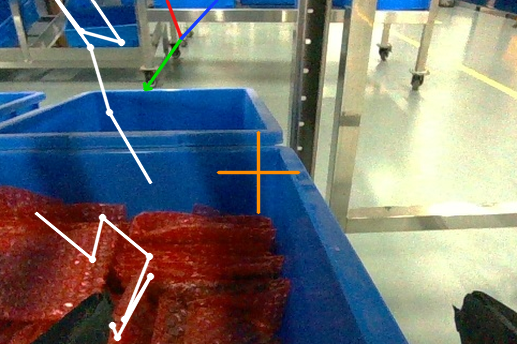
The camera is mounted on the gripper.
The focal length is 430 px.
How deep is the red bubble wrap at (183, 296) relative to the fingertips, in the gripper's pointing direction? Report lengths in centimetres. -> approx. 20.2 centimeters
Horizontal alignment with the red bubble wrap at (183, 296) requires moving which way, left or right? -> left
